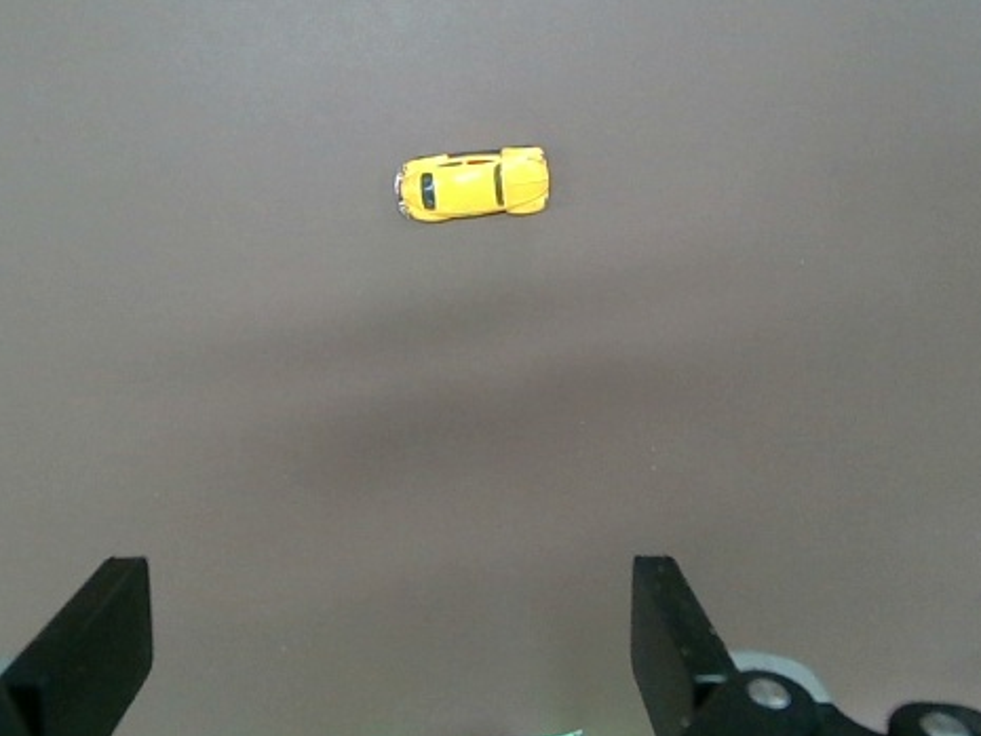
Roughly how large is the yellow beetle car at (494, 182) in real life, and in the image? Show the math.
Actual span ~ 10.9 cm
Edge pixels: (395, 190), (548, 178)
Span in pixels = sqrt((548 - 395)**2 + (190 - 178)**2) = 153 px
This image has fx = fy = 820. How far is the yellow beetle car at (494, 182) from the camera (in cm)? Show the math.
Depth = focal length * actual span / span in pixels = 820 * 10.9 / 153 = 58.4 cm
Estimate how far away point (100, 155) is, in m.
0.595
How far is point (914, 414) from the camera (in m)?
0.642
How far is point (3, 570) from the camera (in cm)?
65.4
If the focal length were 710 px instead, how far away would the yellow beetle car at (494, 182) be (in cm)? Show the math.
Depth = focal length * actual span / span in pixels = 710 * 10.9 / 153 = 50.6 cm
